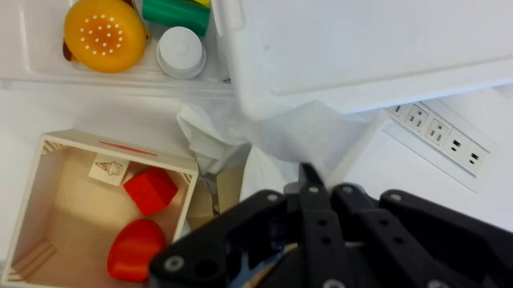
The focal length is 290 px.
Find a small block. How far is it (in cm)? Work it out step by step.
Position in the image: (109, 169)
Endpoints: (93, 163), (124, 174)
Span in the image = √((124 − 93)² + (174 − 163)²) = 33 px
Physical span ≈ 3.1 cm
Distance from the camera = focal length × physical span / span in the image = 290 × 3.1 / 33 = 27.2 cm
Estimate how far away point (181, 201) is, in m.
0.32
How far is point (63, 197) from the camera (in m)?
0.31
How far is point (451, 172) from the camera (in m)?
0.43
